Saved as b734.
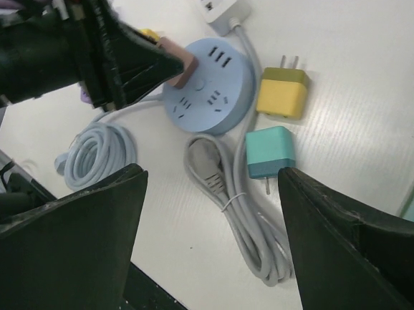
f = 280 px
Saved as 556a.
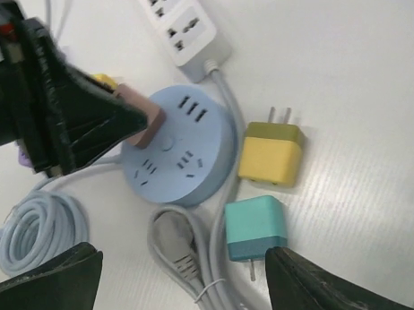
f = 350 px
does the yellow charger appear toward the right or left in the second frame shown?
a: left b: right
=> b
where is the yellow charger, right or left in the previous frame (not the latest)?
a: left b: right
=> b
